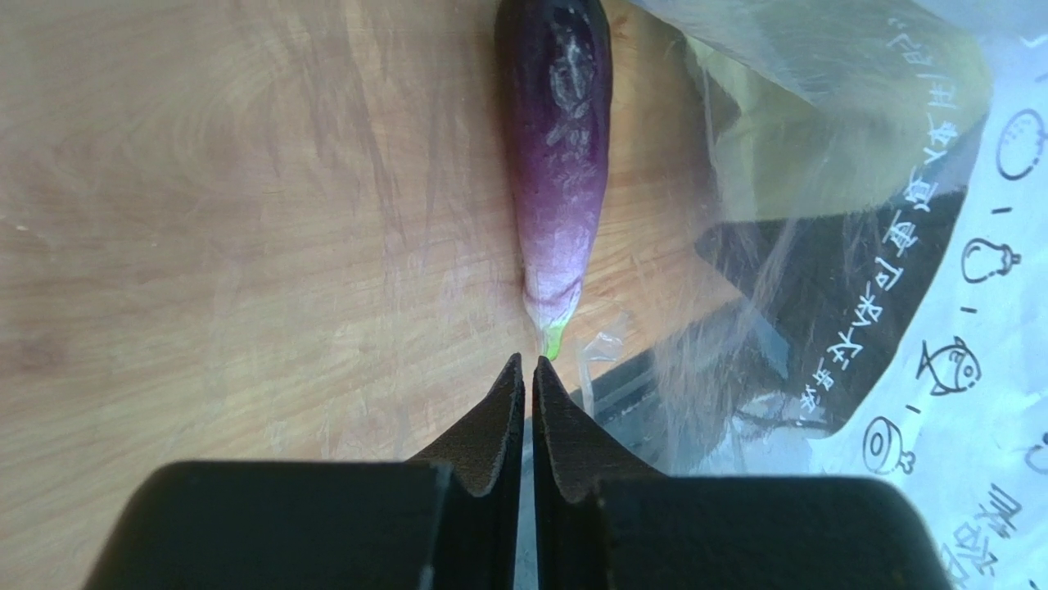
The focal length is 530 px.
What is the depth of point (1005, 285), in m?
0.176
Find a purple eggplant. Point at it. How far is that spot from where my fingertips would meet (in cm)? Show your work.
Where the fingertips would meet: pixel (528, 368), depth ≈ 14.9 cm
Purple eggplant: pixel (551, 31), depth ≈ 19.8 cm
Ahead = object depth − fingertip depth = 19.8 − 14.9 = 4.9 cm
Right of the fingertips ≈ 0.8 cm
Down from the fingertips ≈ -12.0 cm
Distance = √(ahead² + right² + down²) = √(4.9² + 0.8² + (-12.0)²) = 13.0 cm
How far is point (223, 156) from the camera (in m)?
0.162
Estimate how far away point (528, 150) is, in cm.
22.0
